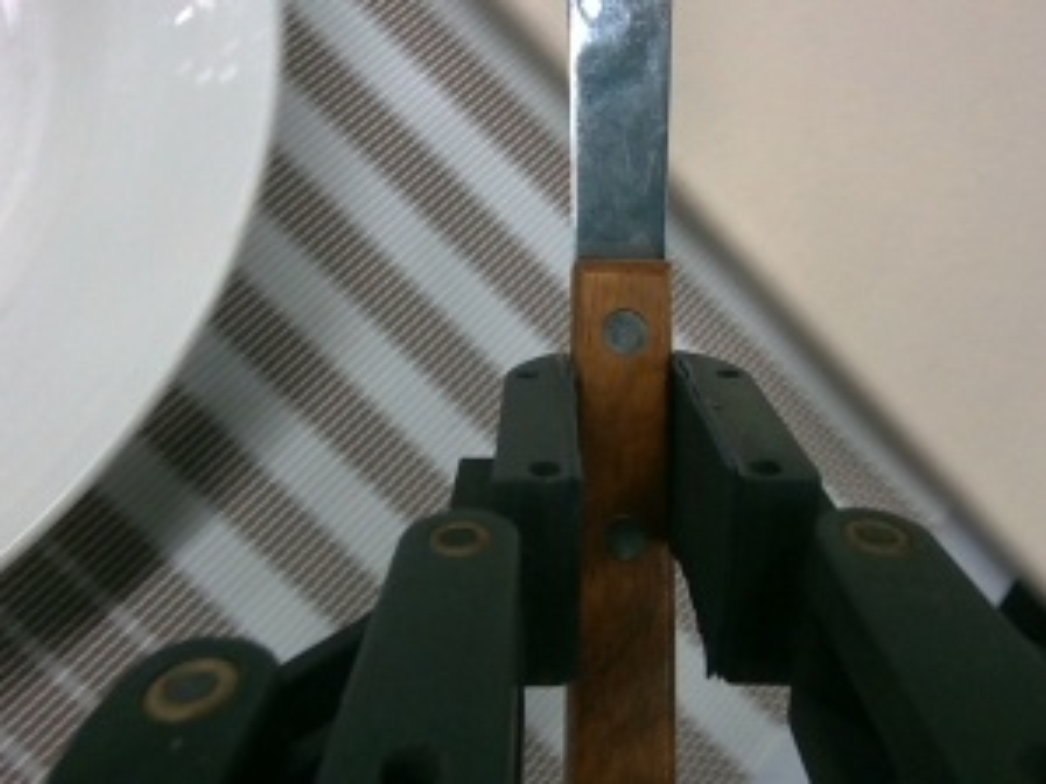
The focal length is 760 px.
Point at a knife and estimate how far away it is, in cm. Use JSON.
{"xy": [617, 740], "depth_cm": 9.2}
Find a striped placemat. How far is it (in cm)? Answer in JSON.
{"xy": [397, 295], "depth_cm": 15.5}
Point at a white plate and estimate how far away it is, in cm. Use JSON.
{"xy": [47, 78], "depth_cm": 13.9}
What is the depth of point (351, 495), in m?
0.15
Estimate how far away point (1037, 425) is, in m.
0.19
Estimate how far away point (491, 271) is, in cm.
16.0
